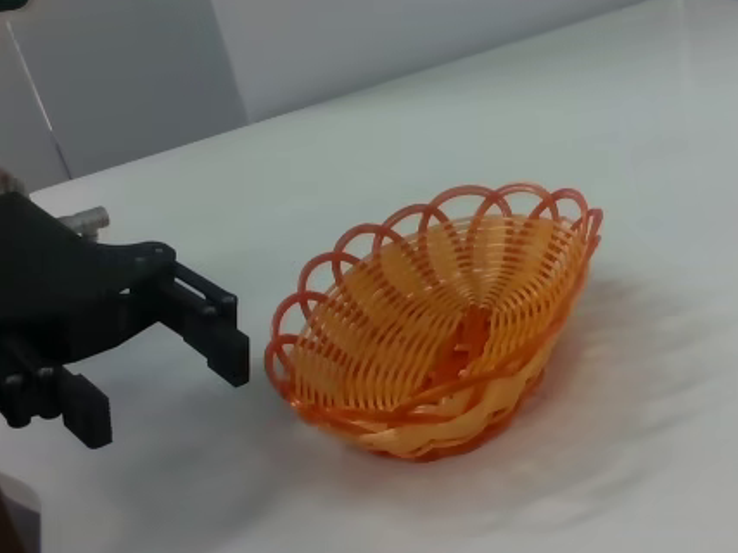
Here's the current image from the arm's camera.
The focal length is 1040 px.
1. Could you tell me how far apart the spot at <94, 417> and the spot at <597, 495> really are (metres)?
My estimate is 0.170m.
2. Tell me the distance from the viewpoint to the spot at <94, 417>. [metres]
Maybe 0.356m.
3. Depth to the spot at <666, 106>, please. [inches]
Around 26.1in.
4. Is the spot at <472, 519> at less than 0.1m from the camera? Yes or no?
no
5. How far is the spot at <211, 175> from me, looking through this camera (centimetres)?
75.6cm from the camera.
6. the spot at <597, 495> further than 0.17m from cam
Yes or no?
yes
